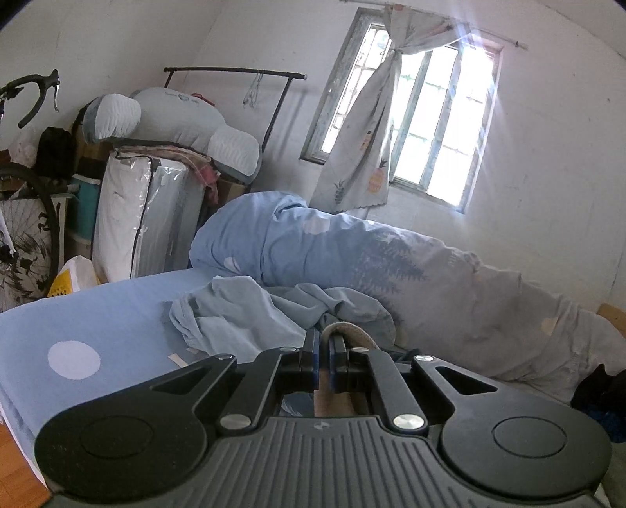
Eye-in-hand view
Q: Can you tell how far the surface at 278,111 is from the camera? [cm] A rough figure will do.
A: 131 centimeters
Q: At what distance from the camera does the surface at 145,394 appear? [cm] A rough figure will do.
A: 6 centimeters
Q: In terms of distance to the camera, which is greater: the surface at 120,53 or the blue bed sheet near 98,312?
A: The surface at 120,53
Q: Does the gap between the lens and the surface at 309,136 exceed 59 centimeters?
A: Yes
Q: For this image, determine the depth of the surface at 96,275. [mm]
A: 849 millimeters
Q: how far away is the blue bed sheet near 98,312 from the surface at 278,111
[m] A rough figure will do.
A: 1.24 meters
